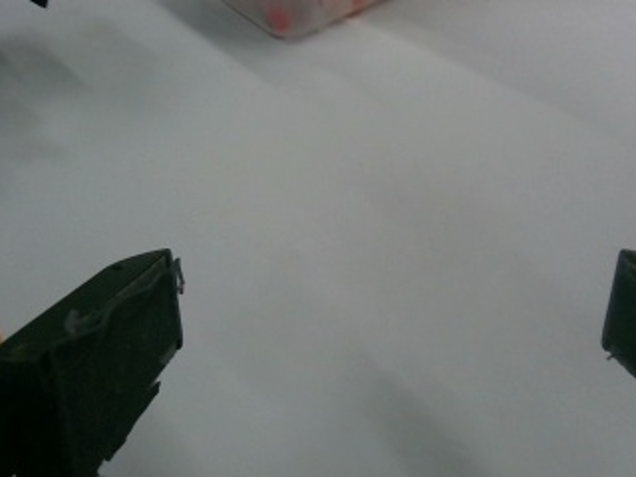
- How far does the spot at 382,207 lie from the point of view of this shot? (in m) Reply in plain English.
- From where the picture was taken, the spot at 382,207 is about 0.213 m away.
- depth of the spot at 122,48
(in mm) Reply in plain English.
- Relative to the camera, the spot at 122,48 sits at a depth of 311 mm.
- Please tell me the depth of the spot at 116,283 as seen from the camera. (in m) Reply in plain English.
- Looking through the camera, the spot at 116,283 is about 0.074 m away.
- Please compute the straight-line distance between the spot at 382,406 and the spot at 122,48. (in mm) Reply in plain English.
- The distance separating the spot at 382,406 and the spot at 122,48 is roughly 294 mm.
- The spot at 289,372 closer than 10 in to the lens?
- yes
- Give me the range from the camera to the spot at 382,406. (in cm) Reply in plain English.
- From the viewpoint of this photo, the spot at 382,406 is 16.0 cm away.
